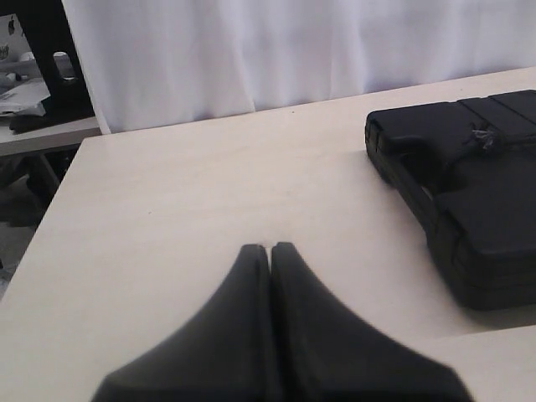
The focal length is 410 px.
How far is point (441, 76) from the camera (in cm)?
69.5
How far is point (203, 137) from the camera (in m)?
0.61
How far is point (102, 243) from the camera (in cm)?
42.5
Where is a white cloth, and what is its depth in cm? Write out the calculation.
Pixel: (166, 62)
Edge pixels: (82, 66), (528, 66)
Apparent size = 528 - 82 = 446 px
Real size ≈ 71.5 cm
Distance from the camera = focal length × real size / apparent size = 410 × 71.5 / 446 = 65.7 cm
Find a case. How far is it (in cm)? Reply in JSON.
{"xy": [458, 159], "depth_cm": 37.8}
